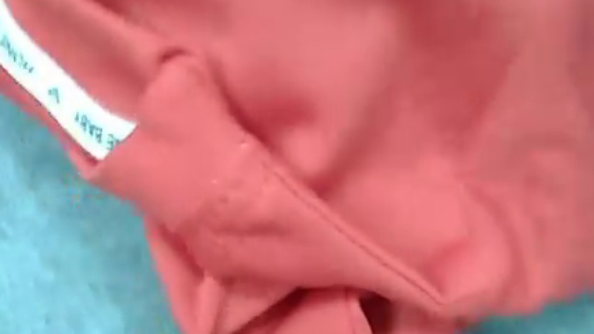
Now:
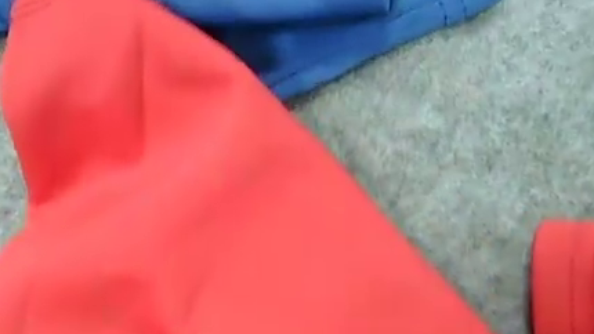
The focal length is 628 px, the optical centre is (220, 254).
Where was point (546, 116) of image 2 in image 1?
out of view
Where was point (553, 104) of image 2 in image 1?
out of view
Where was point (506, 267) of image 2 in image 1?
out of view
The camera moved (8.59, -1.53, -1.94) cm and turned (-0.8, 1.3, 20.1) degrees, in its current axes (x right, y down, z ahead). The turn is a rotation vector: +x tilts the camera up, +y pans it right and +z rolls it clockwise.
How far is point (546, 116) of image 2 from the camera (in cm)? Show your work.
Same point in image 1: out of view, so can't triangulate
Depth by eye ≈ 19.9 cm
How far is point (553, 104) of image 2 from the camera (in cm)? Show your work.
Same point in image 1: out of view, so can't triangulate
Depth by eye ≈ 19.9 cm
